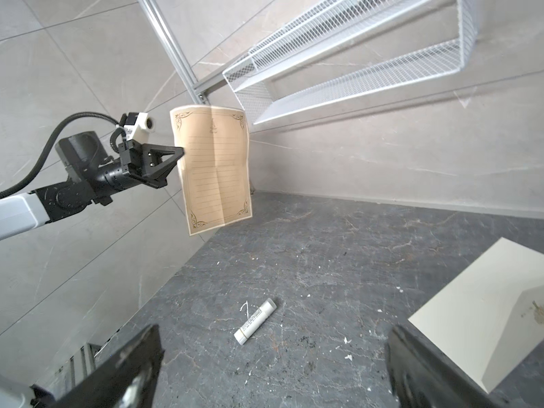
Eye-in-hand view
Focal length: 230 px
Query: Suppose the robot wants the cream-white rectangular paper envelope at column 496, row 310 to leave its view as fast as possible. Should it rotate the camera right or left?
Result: left
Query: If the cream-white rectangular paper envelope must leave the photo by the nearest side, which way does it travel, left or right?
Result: right
